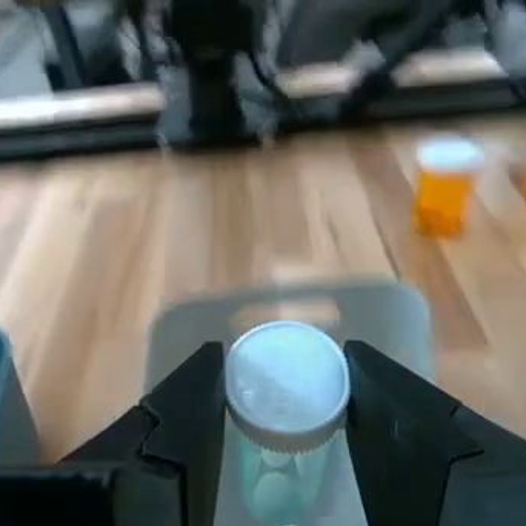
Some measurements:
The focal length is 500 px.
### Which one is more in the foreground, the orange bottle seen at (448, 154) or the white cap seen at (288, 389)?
The white cap

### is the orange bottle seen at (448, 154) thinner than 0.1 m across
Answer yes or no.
Yes

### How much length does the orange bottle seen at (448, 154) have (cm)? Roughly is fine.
8 cm

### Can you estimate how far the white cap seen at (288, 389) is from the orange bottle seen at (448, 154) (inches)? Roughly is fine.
13 in

